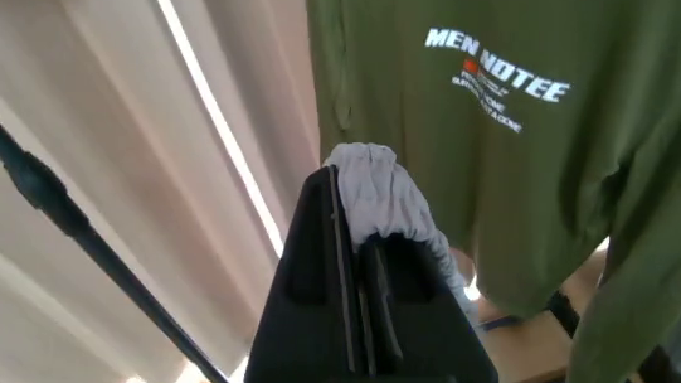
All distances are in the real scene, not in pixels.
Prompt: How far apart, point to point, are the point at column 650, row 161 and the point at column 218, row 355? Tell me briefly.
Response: It comes to 87.0 centimetres.

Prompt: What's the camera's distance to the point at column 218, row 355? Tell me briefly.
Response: Close to 91.6 centimetres.

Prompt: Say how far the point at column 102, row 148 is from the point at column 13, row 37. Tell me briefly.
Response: I get 16.7 centimetres.

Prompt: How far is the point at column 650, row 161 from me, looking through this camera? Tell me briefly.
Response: I'd say 37.3 centimetres.

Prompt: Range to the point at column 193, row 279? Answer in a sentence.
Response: The camera is 77.4 centimetres from the point at column 193, row 279.

